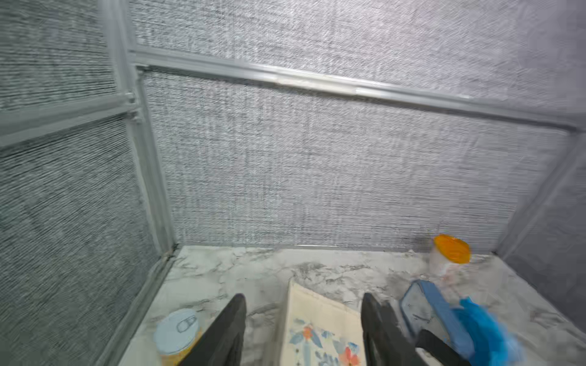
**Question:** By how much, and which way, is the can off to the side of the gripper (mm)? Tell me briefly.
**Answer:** 217 mm to the left.

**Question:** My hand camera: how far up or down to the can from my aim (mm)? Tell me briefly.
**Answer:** 298 mm down in the wrist view.

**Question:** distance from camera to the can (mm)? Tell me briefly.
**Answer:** Roughly 369 mm.

